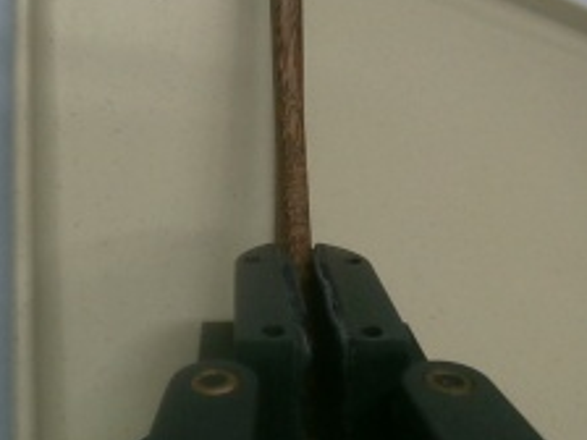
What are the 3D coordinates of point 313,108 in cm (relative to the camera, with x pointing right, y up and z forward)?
(0.5, 3.2, 16.9)

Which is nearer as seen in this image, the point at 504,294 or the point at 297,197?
the point at 297,197

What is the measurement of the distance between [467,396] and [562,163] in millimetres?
193

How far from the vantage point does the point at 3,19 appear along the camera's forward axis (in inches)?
5.04

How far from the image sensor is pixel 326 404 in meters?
0.08

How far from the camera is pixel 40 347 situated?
97 mm

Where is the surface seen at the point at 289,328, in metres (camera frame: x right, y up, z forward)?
(-0.001, -0.015, 0.077)

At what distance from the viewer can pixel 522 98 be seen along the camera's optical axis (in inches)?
9.53

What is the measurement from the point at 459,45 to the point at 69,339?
0.627 feet

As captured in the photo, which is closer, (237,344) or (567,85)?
(237,344)

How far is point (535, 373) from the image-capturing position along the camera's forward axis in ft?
0.56

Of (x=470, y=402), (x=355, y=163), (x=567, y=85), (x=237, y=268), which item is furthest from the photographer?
(x=567, y=85)

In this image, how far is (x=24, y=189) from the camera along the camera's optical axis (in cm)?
10.4

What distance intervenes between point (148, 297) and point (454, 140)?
0.424 feet

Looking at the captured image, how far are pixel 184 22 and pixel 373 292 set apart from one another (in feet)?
0.34

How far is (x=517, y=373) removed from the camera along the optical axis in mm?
167

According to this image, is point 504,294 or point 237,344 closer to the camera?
point 237,344

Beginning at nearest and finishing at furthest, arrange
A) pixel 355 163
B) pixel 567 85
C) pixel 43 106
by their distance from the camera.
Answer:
pixel 43 106 → pixel 355 163 → pixel 567 85

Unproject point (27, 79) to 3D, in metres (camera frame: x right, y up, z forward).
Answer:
(-0.053, 0.028, 0.111)

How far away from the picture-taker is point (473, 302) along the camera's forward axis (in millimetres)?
170

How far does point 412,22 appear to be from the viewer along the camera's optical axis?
22.1cm

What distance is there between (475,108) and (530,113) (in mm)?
36

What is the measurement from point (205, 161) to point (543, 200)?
0.14 m
